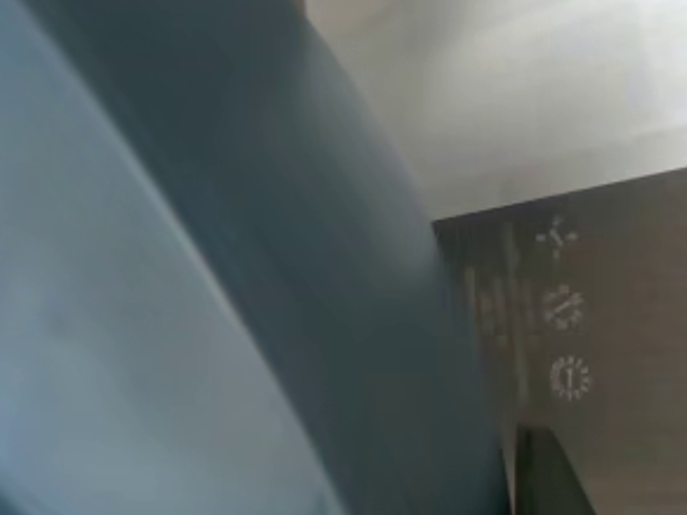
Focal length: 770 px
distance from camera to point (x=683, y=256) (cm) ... 14.8
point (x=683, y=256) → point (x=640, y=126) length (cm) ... 2.9
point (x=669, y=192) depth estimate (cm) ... 14.9
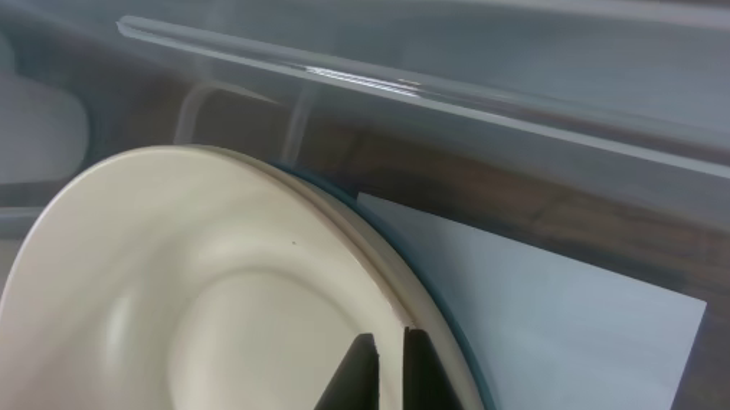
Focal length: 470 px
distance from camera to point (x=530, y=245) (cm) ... 16.4
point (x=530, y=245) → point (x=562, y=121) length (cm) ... 4.5
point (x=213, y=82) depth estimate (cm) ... 24.1
